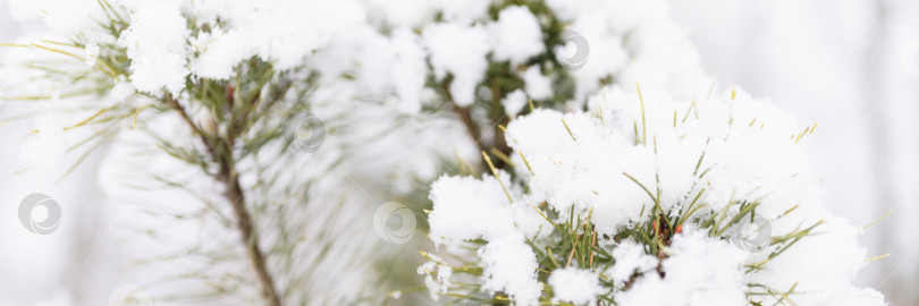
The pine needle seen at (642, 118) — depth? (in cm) 21.7 centimeters
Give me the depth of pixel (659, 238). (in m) 0.213 meters
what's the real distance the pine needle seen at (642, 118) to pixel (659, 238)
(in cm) 4.2 centimeters
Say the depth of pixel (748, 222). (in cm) 20.8 centimeters
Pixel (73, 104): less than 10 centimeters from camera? nope
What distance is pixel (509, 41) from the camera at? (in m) 0.300 meters
